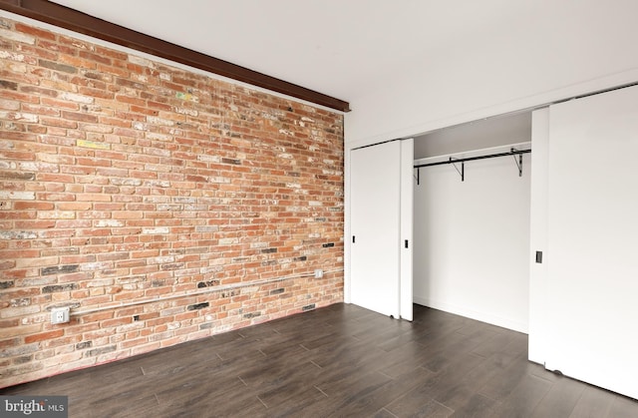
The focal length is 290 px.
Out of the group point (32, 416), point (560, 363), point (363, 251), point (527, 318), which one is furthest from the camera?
point (363, 251)

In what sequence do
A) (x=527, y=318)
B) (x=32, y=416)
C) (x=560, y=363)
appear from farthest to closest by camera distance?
1. (x=527, y=318)
2. (x=560, y=363)
3. (x=32, y=416)

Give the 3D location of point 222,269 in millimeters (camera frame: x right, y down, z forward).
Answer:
(-1050, 664, 3217)

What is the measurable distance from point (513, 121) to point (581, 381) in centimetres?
257

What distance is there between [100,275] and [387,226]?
3.07m

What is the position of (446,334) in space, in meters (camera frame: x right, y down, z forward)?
(1.39, 1.37, 3.21)

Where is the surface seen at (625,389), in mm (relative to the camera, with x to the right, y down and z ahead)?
(2210, 1301, 2125)

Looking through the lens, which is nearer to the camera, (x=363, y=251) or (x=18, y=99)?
(x=18, y=99)

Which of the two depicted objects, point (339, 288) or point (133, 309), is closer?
point (133, 309)

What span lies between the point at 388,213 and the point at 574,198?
1864 mm

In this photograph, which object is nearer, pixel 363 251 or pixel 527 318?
pixel 527 318

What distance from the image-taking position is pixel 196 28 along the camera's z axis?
258 centimetres

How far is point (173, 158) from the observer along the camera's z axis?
9.57 feet

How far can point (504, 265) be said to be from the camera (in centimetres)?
346

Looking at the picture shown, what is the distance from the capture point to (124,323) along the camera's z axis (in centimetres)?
266

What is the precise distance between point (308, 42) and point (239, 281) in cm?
259

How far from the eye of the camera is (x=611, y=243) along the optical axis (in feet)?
7.11

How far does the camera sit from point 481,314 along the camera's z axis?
3602mm

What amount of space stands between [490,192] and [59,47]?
14.8 feet

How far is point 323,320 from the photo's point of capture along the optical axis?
11.9 feet

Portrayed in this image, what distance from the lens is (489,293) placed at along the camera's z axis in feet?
11.7

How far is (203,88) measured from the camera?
3.10m

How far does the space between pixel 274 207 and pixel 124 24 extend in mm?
2216
